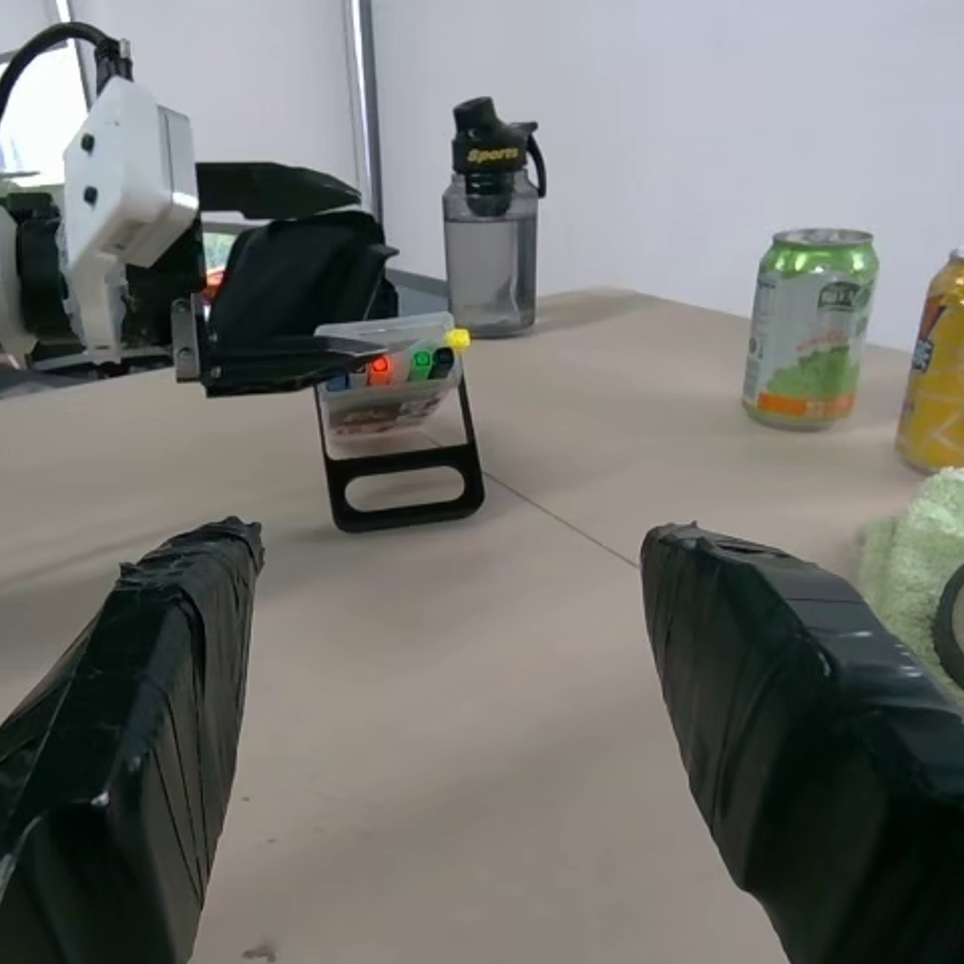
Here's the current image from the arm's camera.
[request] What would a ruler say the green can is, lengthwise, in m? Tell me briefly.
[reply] The overall length of the green can works out to 0.111 m.
